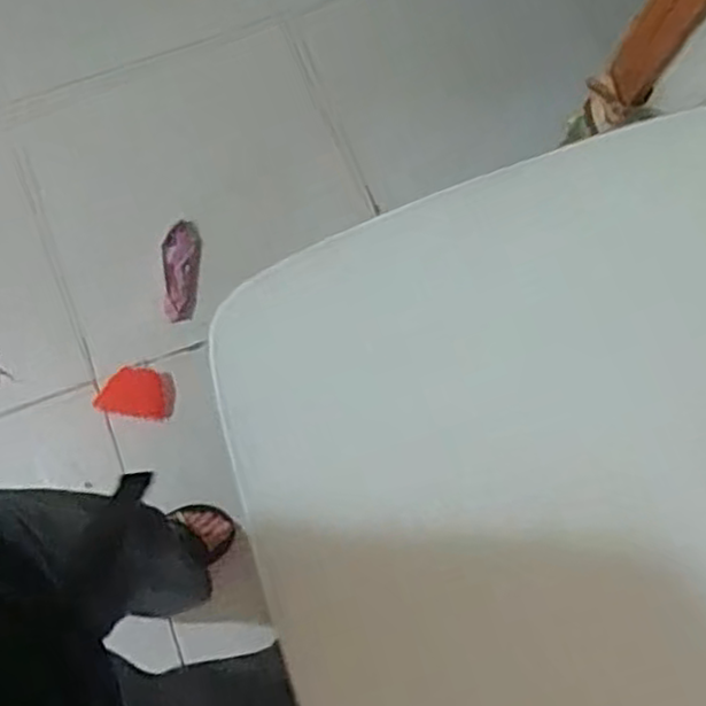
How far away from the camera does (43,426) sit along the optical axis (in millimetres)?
1426

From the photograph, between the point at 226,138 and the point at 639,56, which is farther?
the point at 226,138

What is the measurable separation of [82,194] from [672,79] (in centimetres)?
102.9

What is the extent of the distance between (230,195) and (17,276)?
16.68 inches

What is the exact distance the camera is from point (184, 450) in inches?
57.65

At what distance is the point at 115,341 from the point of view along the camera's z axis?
1477mm

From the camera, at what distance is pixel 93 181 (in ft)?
4.851

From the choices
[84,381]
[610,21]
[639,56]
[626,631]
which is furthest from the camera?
[610,21]

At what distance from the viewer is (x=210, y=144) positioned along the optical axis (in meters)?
1.527

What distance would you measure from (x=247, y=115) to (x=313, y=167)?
170 millimetres

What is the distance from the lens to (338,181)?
1564 mm

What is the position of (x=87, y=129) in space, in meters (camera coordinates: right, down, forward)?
(-0.495, -0.417, 1.466)

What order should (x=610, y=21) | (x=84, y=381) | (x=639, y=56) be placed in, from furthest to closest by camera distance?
1. (x=610, y=21)
2. (x=84, y=381)
3. (x=639, y=56)

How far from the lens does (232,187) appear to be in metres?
1.534

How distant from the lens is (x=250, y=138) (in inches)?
60.85

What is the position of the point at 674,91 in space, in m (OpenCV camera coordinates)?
(0.398, -0.325, 0.998)

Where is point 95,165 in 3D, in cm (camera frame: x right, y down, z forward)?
(-48.3, -35.1, 147.8)

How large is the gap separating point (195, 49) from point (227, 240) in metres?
0.382

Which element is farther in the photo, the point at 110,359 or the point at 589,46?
the point at 589,46

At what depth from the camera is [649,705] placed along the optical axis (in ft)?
2.051

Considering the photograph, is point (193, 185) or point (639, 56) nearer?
point (639, 56)

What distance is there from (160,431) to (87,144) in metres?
0.551

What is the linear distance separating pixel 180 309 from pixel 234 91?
457 millimetres
